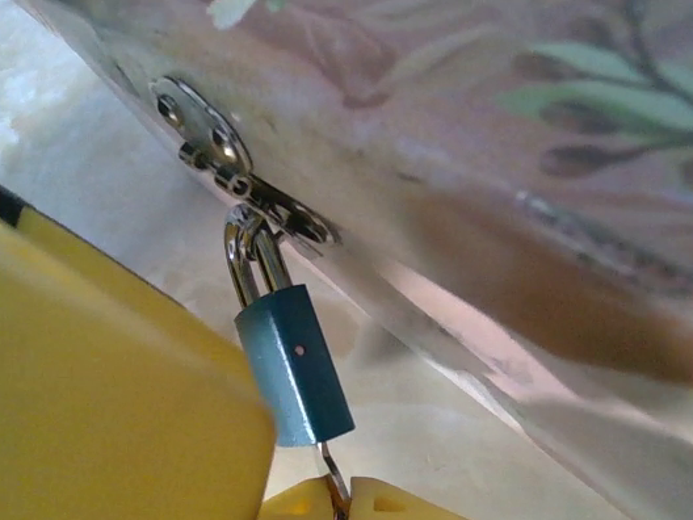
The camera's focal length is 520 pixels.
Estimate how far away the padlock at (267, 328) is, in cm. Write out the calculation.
Actual size ≈ 1.3 cm
Opposite edges: (240, 338), (313, 312)
Size in pixels = sqrt((313 - 240)^2 + (338 - 312)^2) = 77 px
Distance from the camera = focal length * actual size / size in pixels = 520 * 1.3 / 77 = 8.8 cm
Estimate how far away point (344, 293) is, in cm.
13.6
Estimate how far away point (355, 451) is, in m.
0.119
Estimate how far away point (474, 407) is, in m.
0.113
